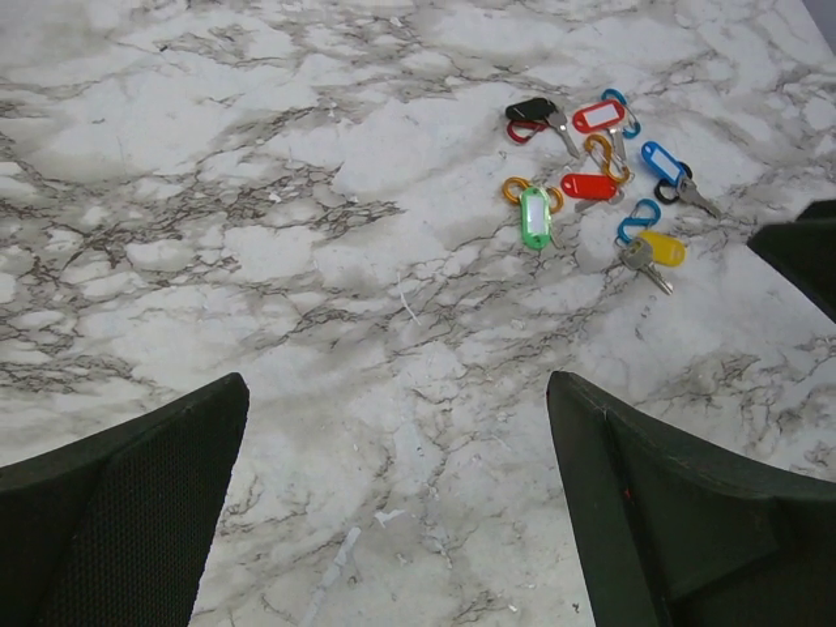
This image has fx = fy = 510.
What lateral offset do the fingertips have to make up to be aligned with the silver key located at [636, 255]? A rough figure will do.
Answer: 18 cm to the right, more or less.
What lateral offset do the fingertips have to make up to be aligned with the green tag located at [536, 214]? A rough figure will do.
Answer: 10 cm to the right, more or less.
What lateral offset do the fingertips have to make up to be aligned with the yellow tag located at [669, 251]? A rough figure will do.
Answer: 21 cm to the right, more or less.
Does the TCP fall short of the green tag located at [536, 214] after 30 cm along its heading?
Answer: No.
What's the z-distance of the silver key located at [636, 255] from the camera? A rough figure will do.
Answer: It's 41 cm away.
